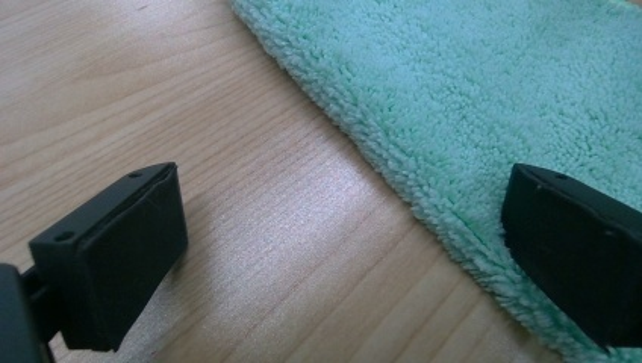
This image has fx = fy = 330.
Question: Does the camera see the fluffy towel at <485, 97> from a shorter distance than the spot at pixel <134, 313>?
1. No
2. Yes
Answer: 1

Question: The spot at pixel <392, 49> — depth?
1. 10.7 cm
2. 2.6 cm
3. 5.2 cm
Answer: 1

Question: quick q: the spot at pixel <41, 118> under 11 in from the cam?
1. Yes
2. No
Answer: 1

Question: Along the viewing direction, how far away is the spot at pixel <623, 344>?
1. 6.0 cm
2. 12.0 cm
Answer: 1

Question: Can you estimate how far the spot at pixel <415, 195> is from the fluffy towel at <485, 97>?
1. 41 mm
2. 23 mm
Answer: 1

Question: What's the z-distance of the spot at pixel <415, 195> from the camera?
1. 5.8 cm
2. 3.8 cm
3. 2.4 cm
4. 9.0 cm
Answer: 4

